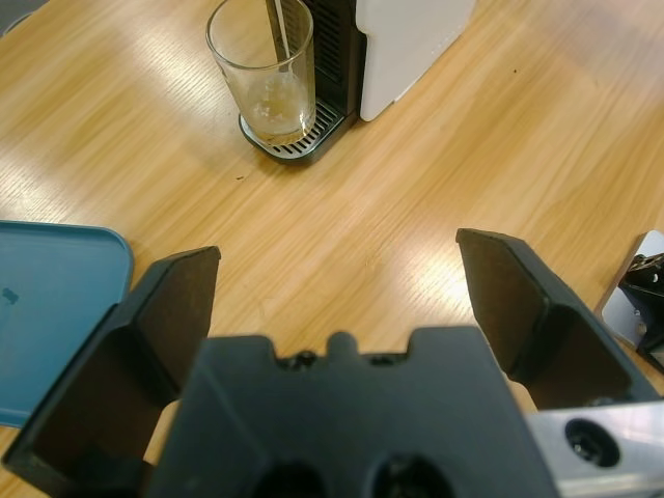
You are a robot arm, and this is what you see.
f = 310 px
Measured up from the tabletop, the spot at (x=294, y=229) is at 0.00 metres.
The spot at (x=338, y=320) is 0.00 metres above the tabletop.
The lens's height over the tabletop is 0.27 metres.
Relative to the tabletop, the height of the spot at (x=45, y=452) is 0.21 metres.
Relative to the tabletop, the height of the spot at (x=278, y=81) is 0.09 metres.
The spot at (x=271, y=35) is 0.07 metres above the tabletop.
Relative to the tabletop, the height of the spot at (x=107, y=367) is 0.20 metres.
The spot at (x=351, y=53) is 0.09 metres above the tabletop.
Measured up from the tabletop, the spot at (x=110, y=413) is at 0.20 metres.
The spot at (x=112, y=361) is 0.20 metres above the tabletop.
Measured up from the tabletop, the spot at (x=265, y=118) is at 0.06 metres.
